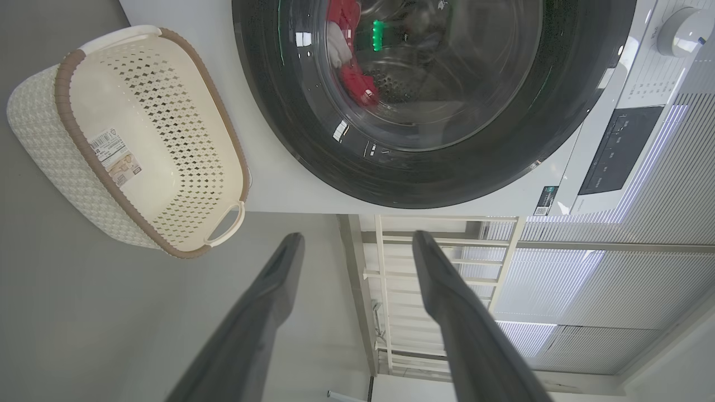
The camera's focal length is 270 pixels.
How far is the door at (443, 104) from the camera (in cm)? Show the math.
True size ≈ 46.2 cm
Edge pixels: (258, 104), (594, 104)
Apparent size = 594 − 258 = 336 px
Depth = focal length × true size / apparent size = 270 × 46.2 / 336 = 37.1 cm
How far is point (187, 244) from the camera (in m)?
0.41
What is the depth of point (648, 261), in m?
1.39
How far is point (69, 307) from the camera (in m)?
0.35
